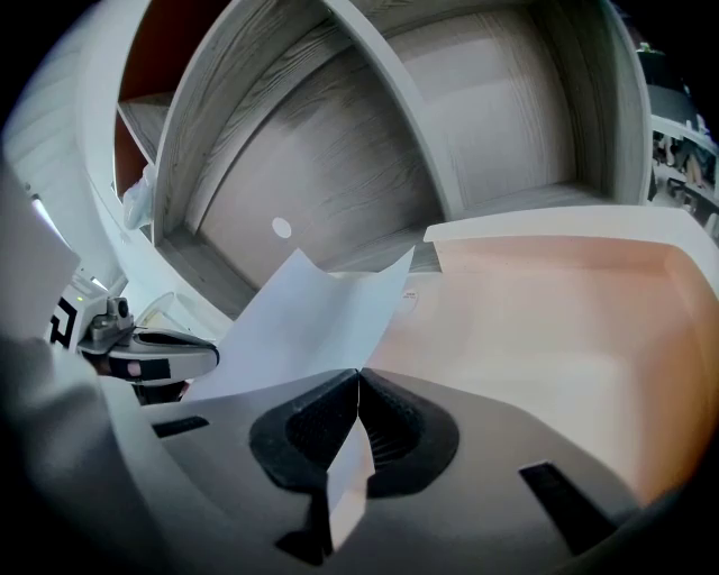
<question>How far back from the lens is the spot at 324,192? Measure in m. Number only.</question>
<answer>0.267</answer>
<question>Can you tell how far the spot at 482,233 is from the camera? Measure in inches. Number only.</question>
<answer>4.0</answer>
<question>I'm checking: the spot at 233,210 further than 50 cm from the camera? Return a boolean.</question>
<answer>false</answer>
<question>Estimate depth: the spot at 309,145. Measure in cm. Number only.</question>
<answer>21.2</answer>
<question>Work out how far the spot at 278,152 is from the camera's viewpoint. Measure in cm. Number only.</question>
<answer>22.4</answer>
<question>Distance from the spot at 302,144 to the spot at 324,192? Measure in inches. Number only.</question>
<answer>3.4</answer>
